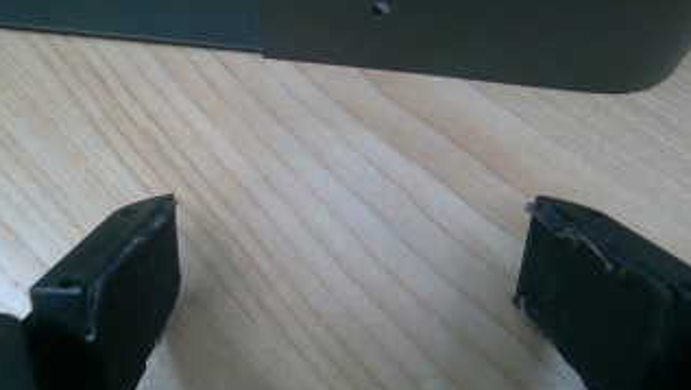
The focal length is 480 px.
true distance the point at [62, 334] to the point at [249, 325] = 4.5 cm
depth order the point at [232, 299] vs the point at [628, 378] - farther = the point at [232, 299]
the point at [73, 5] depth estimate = 14.5 cm
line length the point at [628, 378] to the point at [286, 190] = 7.7 cm
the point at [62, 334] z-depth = 6.0 cm
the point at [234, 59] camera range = 13.8 cm
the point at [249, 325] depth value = 10.0 cm
